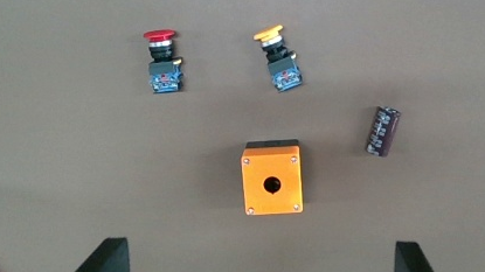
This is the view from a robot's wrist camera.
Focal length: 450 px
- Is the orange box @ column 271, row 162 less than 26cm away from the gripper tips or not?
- nope
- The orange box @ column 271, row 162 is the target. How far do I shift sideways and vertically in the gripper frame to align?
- 1.6cm to the left, 7.8cm down
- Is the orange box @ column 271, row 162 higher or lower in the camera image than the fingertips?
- higher
